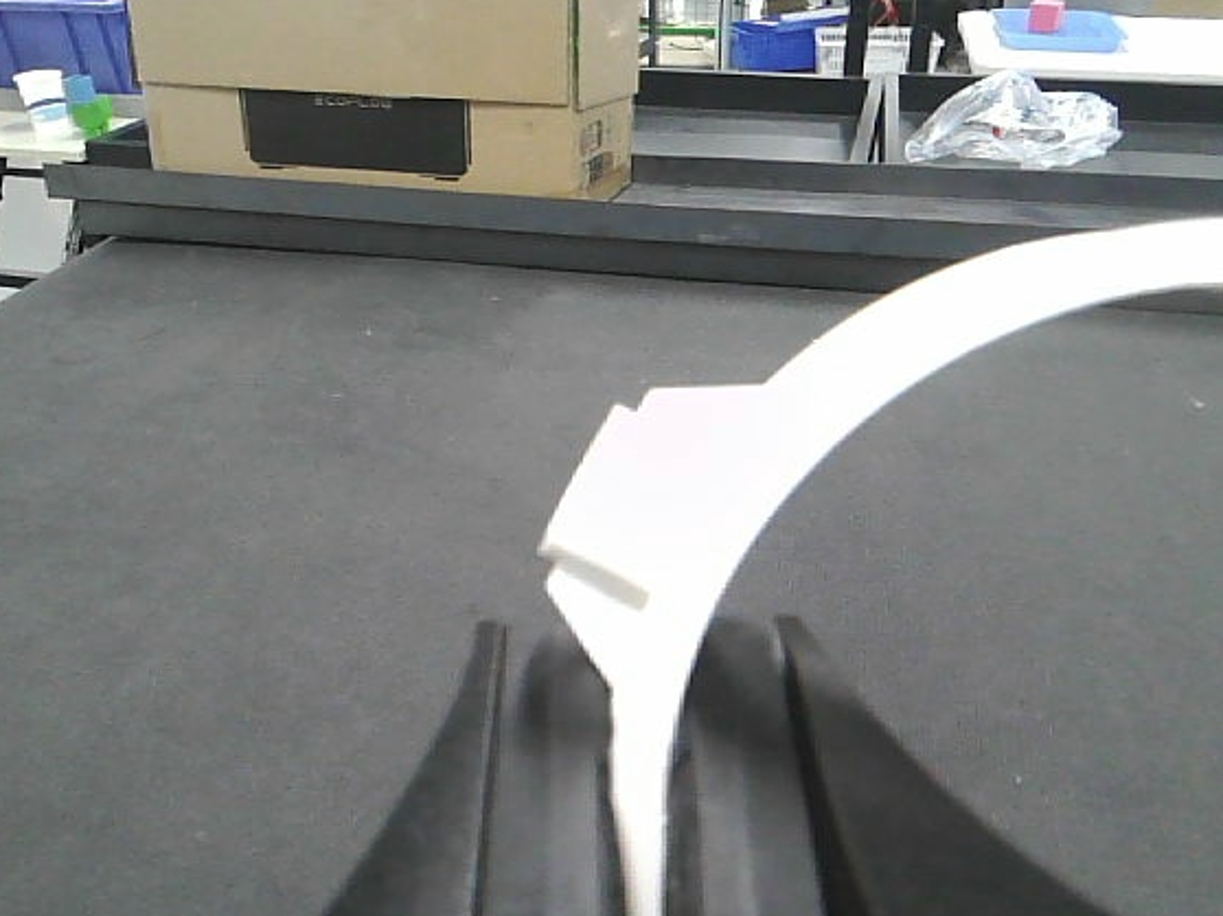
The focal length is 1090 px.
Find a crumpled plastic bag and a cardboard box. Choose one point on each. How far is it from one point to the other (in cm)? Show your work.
Crumpled plastic bag: at (1009, 119), depth ≈ 161.2 cm
Cardboard box: at (384, 60), depth ≈ 111.0 cm
Difference across the image ≈ 80.7 cm
Depth difference = 161.2 − 111.0 = 50.2 cm
Distance = √(difference across the image² + depth difference²) = √(80.7² + 50.2²) = 95.0 cm
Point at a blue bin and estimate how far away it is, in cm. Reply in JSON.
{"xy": [36, 14], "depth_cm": 187.3}
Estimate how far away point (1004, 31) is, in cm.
252.2
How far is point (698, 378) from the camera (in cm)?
90.6
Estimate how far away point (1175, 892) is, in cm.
46.2
